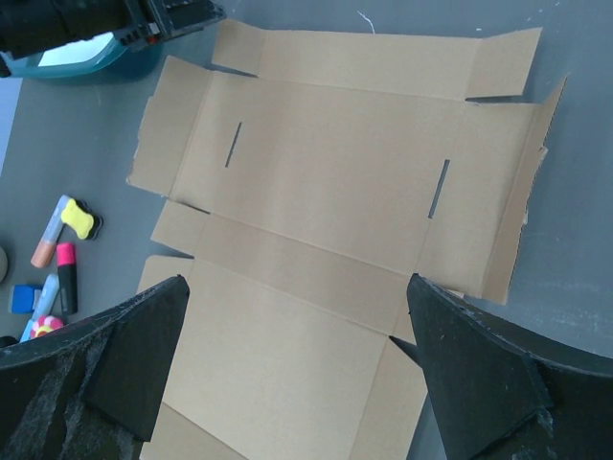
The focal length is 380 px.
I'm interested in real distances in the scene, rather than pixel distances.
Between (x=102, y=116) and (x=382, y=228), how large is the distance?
0.485 meters

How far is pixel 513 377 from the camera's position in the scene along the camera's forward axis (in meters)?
0.077

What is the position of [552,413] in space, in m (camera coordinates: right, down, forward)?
(0.043, 0.032, 0.065)

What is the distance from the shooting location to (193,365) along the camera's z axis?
44.6 cm

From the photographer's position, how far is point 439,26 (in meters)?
0.389

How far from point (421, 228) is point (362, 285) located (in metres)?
0.081

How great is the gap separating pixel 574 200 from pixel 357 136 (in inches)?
8.26

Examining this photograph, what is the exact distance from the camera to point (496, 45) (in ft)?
1.188

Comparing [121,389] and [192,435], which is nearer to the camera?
[121,389]

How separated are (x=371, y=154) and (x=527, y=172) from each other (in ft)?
0.483

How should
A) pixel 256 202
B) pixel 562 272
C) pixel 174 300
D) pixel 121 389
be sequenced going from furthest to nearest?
pixel 256 202 > pixel 562 272 > pixel 174 300 > pixel 121 389

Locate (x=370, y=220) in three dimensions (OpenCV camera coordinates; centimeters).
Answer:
(6.6, -1.3, 38.7)

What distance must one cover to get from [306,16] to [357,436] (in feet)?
1.561

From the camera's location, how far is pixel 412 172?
37.7cm

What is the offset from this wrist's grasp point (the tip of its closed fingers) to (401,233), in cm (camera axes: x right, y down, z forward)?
(9.8, -2.0, 22.3)

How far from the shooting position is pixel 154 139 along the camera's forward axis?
509 millimetres

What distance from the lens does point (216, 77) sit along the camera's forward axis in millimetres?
503

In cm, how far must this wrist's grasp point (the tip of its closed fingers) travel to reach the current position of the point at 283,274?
27.0

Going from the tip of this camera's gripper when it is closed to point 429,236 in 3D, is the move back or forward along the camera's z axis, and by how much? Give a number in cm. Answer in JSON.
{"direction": "forward", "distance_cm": 21.2}

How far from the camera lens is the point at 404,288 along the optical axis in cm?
36.2

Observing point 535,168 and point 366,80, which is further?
point 366,80

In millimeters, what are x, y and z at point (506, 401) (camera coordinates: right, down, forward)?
(43, 36, 80)

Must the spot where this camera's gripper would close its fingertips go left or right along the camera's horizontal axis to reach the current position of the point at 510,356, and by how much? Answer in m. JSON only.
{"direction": "right", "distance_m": 0.047}

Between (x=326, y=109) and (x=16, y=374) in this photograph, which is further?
(x=326, y=109)

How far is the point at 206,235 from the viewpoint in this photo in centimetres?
46.8

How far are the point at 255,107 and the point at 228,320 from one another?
0.859 feet

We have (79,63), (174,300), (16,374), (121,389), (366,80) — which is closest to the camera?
(16,374)
